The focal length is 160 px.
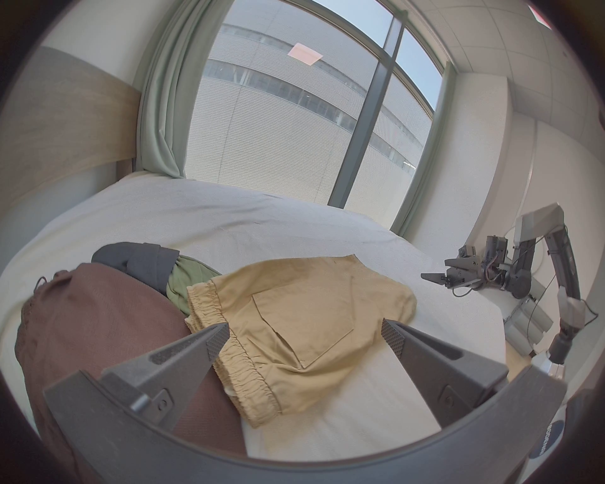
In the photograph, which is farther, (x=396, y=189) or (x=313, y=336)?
(x=396, y=189)

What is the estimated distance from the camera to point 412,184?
63.81 inches

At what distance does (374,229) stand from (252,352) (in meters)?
1.165

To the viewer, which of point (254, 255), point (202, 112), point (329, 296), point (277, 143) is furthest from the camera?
point (277, 143)

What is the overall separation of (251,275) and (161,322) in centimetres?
12.7

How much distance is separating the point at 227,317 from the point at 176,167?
3.312ft

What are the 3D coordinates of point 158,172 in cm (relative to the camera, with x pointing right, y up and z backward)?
(-79.9, 38.8, -68.0)

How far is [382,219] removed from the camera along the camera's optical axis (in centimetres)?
185.2

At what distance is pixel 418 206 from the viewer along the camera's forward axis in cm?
172.4

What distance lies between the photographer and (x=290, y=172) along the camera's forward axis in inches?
47.77

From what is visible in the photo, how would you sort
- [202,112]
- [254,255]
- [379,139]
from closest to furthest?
[254,255] < [202,112] < [379,139]

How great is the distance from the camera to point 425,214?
166.5cm

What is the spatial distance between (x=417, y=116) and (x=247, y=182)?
2.027m

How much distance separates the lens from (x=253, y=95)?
80.5 cm

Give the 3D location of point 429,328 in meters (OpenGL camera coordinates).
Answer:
(0.320, -0.217, -0.313)

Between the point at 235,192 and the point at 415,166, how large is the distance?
2095mm

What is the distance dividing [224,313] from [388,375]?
0.264 metres

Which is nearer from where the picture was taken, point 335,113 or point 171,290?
point 171,290

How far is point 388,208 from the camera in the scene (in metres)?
1.802

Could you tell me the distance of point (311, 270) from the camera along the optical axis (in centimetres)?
33.7

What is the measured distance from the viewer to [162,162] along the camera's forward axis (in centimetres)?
66.2

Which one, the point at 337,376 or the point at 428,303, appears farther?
the point at 428,303

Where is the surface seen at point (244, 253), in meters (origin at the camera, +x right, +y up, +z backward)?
(-0.135, -0.026, -0.365)
